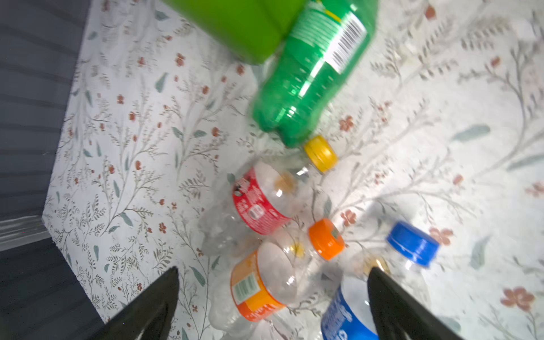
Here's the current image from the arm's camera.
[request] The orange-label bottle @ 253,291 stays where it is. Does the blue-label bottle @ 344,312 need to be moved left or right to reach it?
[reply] Left.
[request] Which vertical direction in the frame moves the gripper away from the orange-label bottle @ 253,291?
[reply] Up.
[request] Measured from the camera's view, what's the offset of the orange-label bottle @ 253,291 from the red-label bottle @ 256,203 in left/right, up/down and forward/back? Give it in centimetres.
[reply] Left: 0.3cm, then down: 7.7cm, then forward: 1.0cm.
